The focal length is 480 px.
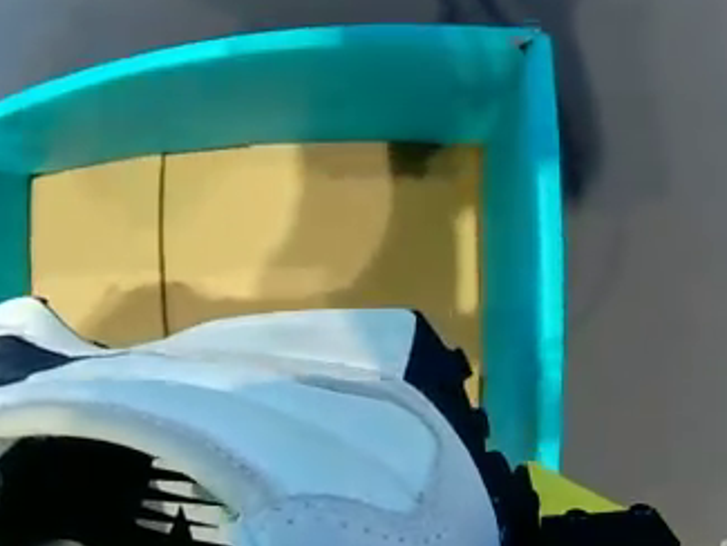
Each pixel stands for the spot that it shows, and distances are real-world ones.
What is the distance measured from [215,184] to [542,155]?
22.1 centimetres

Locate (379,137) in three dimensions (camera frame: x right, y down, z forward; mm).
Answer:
(7, -79, 272)

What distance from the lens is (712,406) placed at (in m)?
0.26

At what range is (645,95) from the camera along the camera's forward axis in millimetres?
261

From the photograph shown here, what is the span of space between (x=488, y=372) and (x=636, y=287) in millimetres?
115

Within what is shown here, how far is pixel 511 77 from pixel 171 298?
0.25 metres

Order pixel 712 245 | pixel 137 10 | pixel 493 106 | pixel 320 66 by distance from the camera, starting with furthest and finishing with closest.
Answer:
pixel 137 10, pixel 712 245, pixel 493 106, pixel 320 66

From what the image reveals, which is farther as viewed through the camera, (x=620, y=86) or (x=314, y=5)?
(x=314, y=5)

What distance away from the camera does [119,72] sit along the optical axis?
16.0 cm

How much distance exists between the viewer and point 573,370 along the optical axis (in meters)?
0.28

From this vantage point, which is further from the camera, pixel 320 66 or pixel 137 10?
pixel 137 10

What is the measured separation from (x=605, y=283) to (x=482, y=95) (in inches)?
6.18

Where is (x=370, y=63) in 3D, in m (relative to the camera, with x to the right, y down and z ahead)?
(-0.001, -0.077, 0.164)

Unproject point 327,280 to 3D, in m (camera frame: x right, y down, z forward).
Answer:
(-0.022, 0.005, 0.290)

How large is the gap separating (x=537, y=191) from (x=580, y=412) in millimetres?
200

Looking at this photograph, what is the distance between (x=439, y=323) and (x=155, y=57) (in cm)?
21.3

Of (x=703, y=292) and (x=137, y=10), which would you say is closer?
(x=703, y=292)

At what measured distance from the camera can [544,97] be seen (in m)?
0.14

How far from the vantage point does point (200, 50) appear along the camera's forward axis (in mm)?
155

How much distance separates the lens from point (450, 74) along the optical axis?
17.0cm

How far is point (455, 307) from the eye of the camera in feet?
0.92

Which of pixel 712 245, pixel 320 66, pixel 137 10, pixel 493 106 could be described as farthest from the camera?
pixel 137 10

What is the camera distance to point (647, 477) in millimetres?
272
